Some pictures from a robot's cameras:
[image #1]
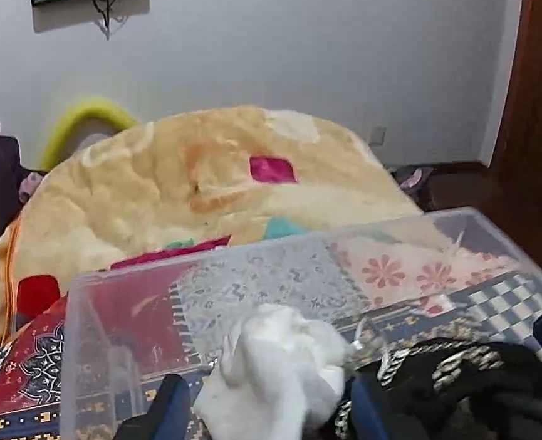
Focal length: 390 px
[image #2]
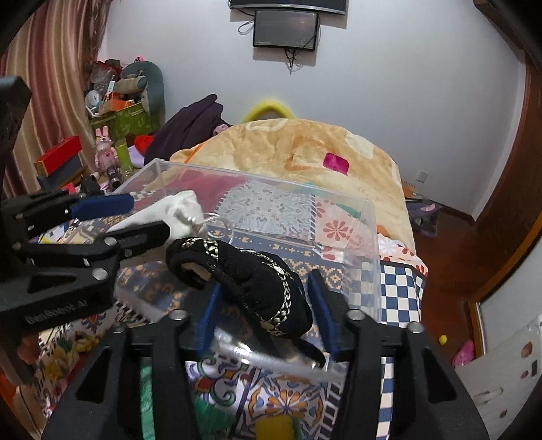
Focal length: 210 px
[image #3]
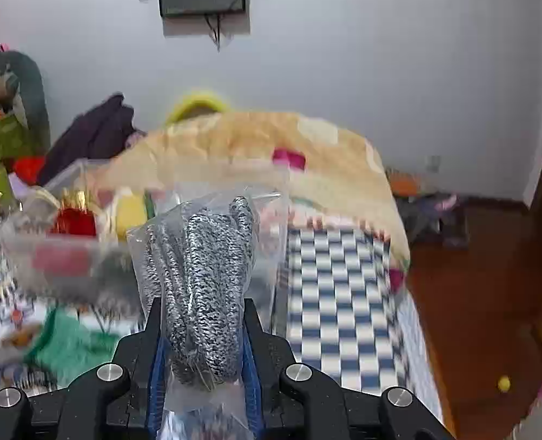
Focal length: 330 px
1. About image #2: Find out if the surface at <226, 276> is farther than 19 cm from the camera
no
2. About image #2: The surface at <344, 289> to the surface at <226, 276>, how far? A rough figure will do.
~14 cm
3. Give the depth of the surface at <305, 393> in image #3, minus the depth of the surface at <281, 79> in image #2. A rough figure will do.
-109 cm
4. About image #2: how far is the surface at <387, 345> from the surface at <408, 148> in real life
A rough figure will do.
~168 cm
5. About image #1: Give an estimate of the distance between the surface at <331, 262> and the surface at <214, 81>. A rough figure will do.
~136 cm
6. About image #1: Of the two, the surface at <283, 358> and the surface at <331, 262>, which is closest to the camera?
the surface at <283, 358>
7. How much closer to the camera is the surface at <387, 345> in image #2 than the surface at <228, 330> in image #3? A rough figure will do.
4 cm
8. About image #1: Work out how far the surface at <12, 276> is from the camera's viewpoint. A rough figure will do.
~48 cm
